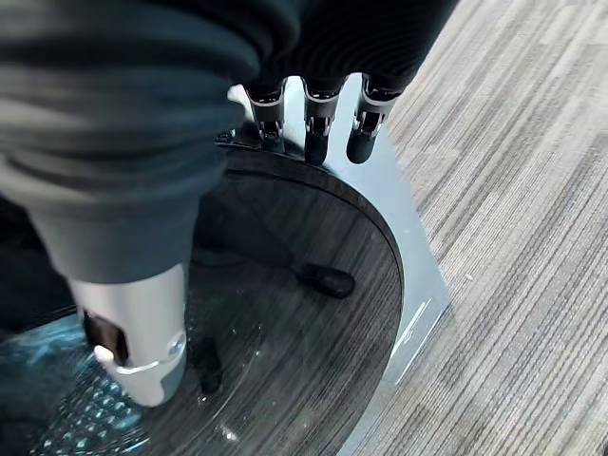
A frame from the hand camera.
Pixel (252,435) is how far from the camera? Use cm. 23.6
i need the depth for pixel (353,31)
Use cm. 6.8
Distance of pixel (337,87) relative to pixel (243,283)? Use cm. 11.8
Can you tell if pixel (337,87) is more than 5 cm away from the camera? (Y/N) Y
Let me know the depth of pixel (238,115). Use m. 0.069
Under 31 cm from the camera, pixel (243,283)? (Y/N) Y
